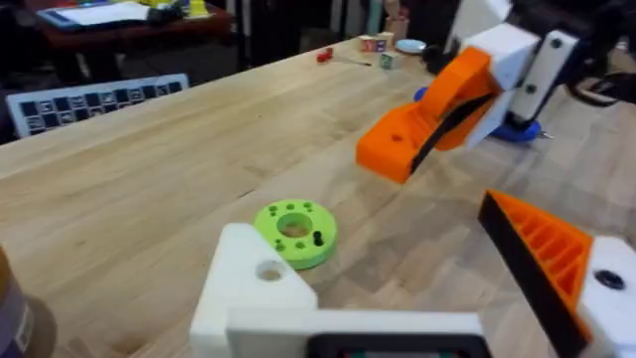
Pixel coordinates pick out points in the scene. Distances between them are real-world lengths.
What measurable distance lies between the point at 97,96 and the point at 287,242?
1.390m

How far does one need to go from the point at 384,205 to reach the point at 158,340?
0.911 feet

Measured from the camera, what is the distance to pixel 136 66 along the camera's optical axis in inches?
117.02

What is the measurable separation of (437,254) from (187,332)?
0.255 metres

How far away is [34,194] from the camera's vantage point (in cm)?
42.4

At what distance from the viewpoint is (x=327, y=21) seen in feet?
8.250

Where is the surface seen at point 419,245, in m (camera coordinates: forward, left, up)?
(0.393, -0.114, -0.068)

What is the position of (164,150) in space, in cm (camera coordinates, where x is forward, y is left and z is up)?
(51.0, 21.3, 4.5)

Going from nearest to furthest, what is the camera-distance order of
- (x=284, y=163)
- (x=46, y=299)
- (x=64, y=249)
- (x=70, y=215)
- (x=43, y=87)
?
(x=46, y=299) → (x=64, y=249) → (x=70, y=215) → (x=284, y=163) → (x=43, y=87)

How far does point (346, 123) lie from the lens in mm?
604

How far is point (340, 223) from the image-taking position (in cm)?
41.3

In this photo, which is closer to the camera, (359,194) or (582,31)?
(582,31)

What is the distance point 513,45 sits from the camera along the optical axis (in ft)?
0.855

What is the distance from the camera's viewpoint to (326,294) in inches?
13.23

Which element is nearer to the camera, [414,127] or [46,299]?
[414,127]

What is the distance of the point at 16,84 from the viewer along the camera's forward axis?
2.482 metres

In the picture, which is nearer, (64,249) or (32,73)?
(64,249)

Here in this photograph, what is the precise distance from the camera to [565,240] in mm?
126

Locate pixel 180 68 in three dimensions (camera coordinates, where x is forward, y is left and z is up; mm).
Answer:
(2967, 1106, 938)

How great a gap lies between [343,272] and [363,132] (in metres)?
0.286

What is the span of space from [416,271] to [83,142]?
0.480 meters

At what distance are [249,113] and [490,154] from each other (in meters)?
0.390

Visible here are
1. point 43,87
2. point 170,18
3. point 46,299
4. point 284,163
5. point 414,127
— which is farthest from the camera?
point 43,87
